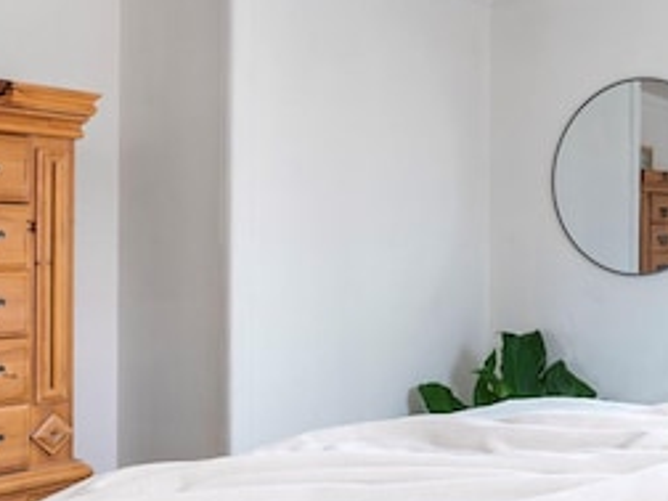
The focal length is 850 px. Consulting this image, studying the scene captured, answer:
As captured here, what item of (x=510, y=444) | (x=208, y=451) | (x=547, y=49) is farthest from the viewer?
(x=547, y=49)

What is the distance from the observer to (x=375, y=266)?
350 cm

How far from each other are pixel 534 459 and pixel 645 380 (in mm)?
1890

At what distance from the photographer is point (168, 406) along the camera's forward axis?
3.29 metres

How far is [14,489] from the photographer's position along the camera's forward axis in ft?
8.51

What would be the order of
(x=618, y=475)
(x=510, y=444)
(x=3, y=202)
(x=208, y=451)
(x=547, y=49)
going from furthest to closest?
(x=547, y=49) > (x=208, y=451) > (x=3, y=202) > (x=510, y=444) > (x=618, y=475)

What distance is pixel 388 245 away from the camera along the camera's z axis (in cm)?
355

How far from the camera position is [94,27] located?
344 cm

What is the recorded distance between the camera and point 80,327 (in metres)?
3.41

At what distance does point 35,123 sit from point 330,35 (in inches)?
46.0

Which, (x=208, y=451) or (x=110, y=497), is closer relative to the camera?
(x=110, y=497)

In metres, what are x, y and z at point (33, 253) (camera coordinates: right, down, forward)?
(-0.85, 0.01, 2.68)

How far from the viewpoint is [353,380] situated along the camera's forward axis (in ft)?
11.2

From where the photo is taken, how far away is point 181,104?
10.6 ft

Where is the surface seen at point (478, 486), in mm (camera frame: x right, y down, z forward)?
(256, 412, 1463)

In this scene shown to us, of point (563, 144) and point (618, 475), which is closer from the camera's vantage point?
point (618, 475)

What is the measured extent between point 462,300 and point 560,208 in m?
0.62

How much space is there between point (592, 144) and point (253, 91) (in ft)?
4.72

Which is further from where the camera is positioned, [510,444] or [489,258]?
[489,258]

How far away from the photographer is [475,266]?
12.8 feet

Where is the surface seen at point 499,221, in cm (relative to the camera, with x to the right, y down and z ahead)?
(78, -14, 390)

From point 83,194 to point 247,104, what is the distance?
2.56 feet

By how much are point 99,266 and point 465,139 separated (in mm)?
1629
